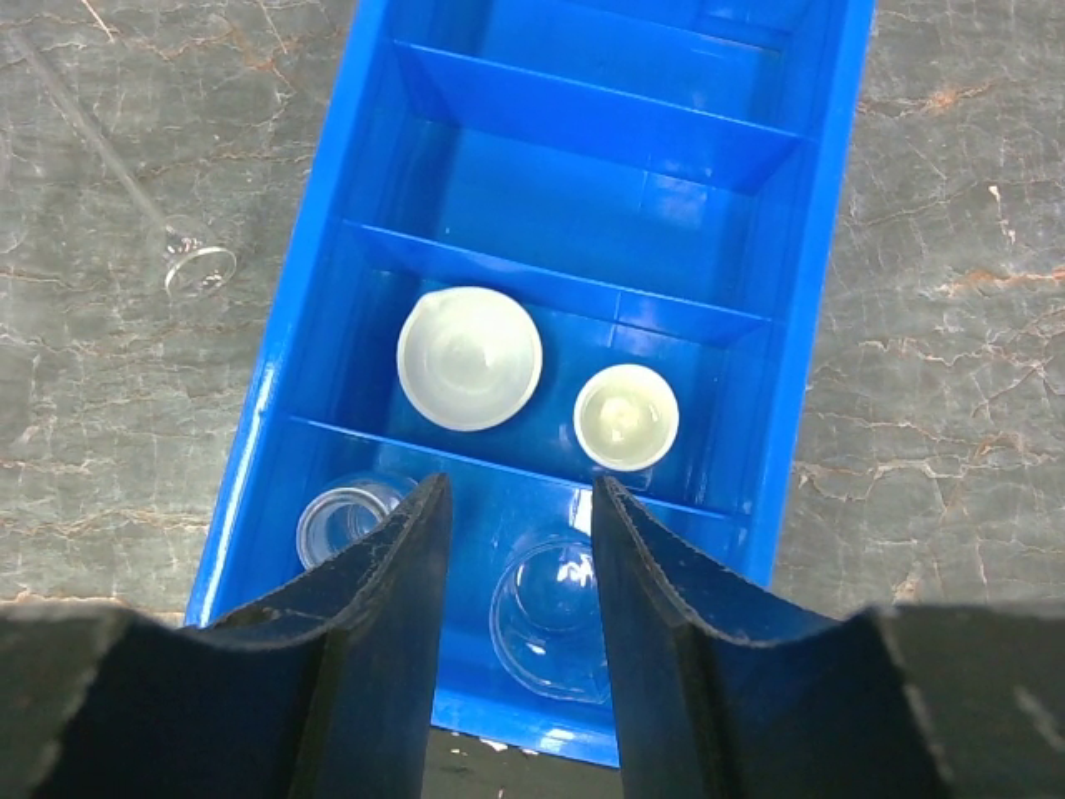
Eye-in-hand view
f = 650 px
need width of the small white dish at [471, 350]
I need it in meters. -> 0.065 meters.
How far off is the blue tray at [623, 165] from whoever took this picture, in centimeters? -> 33.1 centimeters.
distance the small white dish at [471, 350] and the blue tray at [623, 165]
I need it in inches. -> 5.0 inches.
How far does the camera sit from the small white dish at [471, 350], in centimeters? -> 29.5 centimeters.
